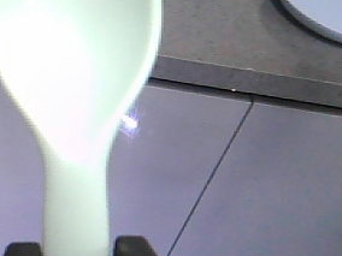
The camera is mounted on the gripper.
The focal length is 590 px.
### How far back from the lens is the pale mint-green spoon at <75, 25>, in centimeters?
15.1 cm

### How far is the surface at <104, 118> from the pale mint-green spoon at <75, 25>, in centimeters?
3.0 cm

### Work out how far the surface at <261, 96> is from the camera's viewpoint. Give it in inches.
35.2 in

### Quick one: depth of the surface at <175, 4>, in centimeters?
90.3 cm

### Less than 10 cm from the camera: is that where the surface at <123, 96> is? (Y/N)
N

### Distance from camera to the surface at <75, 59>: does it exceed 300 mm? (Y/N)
N

